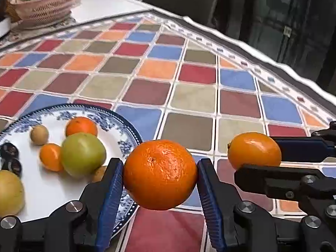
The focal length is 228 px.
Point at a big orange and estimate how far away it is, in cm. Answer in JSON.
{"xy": [160, 175], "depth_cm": 10.9}
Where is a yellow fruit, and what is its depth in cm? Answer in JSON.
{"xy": [2, 192], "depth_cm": 16.6}
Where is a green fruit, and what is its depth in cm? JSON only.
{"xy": [83, 153], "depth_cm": 21.0}
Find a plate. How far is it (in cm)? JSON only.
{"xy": [125, 124], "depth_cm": 28.3}
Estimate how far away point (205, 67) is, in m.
0.43
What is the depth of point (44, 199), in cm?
20.6
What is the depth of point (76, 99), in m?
0.35
